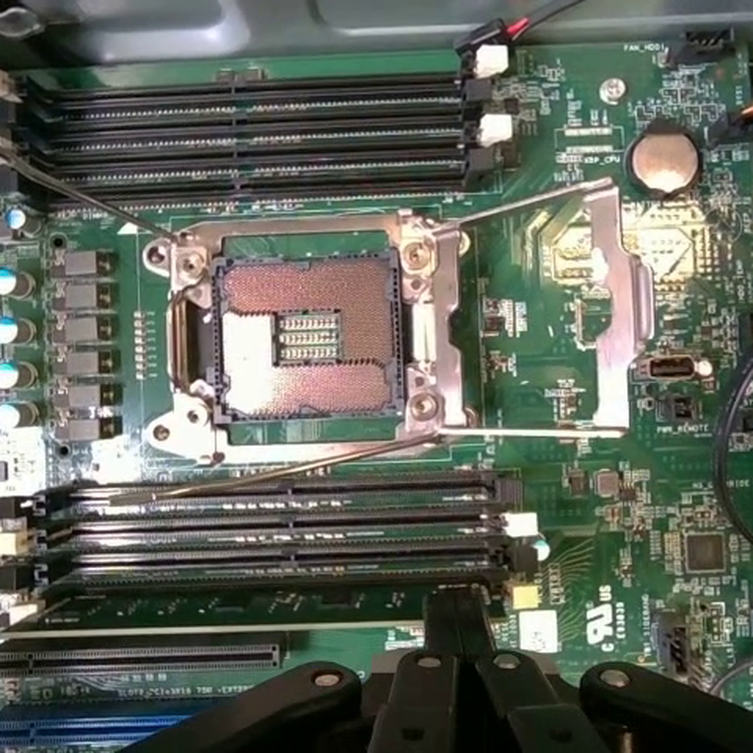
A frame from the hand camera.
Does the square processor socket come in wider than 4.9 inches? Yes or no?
No
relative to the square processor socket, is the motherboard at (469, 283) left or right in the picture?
Right
